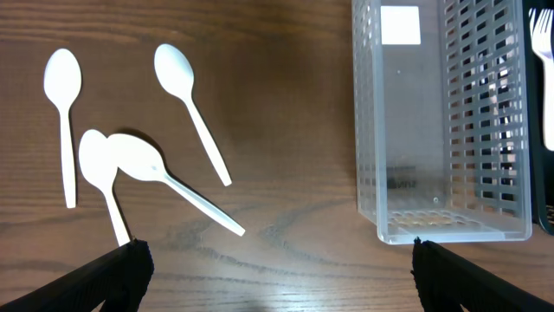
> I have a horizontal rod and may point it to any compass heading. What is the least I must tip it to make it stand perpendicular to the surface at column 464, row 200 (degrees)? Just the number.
1
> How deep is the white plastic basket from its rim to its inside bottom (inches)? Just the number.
4
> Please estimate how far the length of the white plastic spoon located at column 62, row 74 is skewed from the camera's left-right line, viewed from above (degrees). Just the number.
89
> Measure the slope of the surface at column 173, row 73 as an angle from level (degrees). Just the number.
1
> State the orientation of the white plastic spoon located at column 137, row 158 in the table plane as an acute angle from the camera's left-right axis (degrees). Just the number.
42
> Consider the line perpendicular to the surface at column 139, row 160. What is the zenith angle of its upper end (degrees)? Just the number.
1
